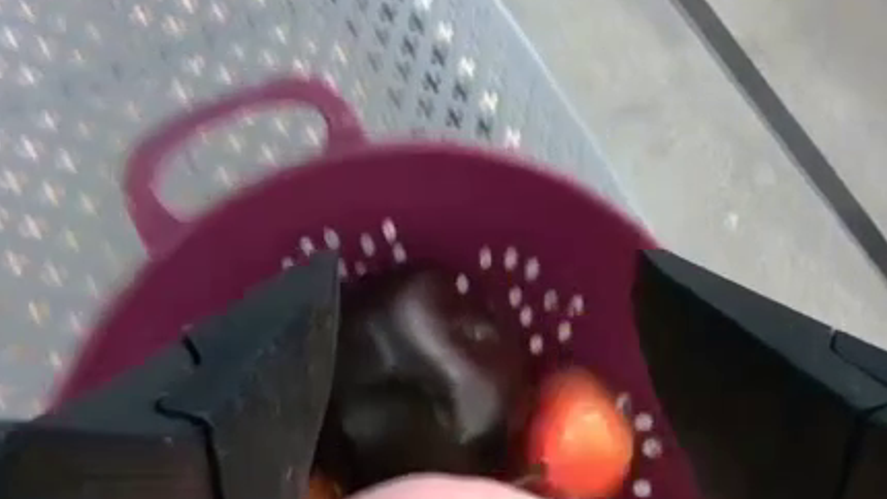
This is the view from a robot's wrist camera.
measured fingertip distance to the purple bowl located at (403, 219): 5.6 cm
